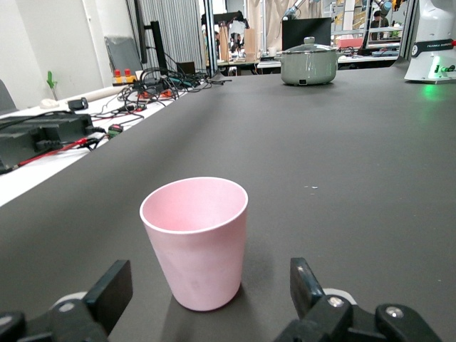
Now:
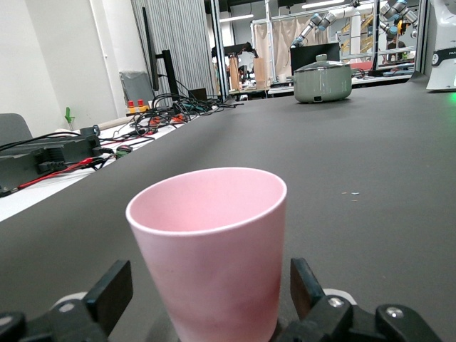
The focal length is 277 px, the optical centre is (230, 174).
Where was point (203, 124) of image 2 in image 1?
[191, 103]
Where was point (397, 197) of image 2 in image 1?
[348, 192]
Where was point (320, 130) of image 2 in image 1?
[299, 119]
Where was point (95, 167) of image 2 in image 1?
[90, 147]
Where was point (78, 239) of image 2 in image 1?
[85, 219]
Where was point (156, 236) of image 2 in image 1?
[163, 234]
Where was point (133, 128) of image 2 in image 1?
[122, 103]
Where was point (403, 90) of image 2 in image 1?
[384, 76]
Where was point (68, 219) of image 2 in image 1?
[74, 200]
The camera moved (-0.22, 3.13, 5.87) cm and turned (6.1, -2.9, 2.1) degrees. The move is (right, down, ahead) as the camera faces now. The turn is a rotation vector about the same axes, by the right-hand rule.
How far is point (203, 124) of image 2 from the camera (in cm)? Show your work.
In image 1: (191, 103)
Lens distortion: small
With the camera's turn undone = (191, 103) rotated by (-6.1, 2.9, -2.1) degrees = (204, 135)
Parallax in y = 135 − 124 = 11 px
Pixels from centre = 135 − 174 = -39 px
Depth = (focal length × move down − pixels from centre × move ahead) / parallax = (277 × 3.13 − (-39) × 5.87) / 11 = (867.01 − (-228.93)) / 11 = 1095.94 / 11 = 99.6 cm
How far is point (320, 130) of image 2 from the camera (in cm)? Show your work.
In image 1: (299, 119)
Lens distortion: small
With the camera's turn undone = (299, 119) rotated by (-6.1, 2.9, -2.1) degrees = (311, 146)
Parallax in y = 146 − 130 = 16 px
Pixels from centre = 146 − 174 = -28 px
Depth = (focal length × move down − pixels from centre × move ahead) / parallax = (277 × 3.13 − (-28) × 5.87) / 16 = (867.01 − (-164.36)) / 16 = 1031.37 / 16 = 64.5 cm
